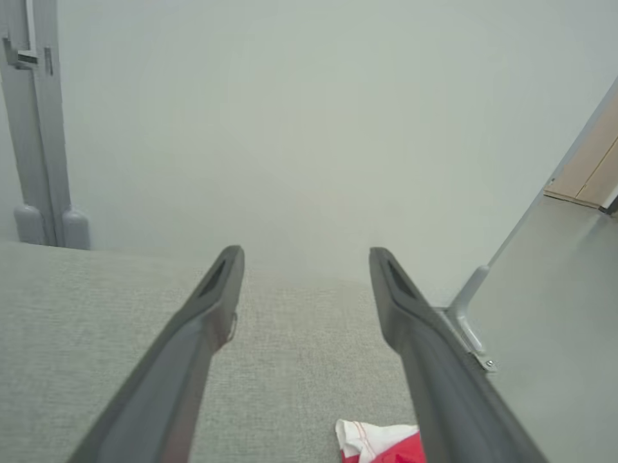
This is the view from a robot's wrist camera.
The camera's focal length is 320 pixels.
As far as I can tell, the point at (451, 212) is 71.7 centimetres from the camera.
As far as I can tell, the point at (299, 181) is 59.7 centimetres from the camera.
As far as I can tell, the point at (306, 141) is 55.9 centimetres from the camera.
As far as I can tell, the point at (11, 202) is 50.3 centimetres from the camera.
As far as I can tell, the point at (395, 229) is 70.5 centimetres from the camera.
As far as I can tell, the point at (317, 165) is 58.7 centimetres from the camera.
Along the camera's viewing axis, the point at (42, 146) is 47.2 centimetres out.
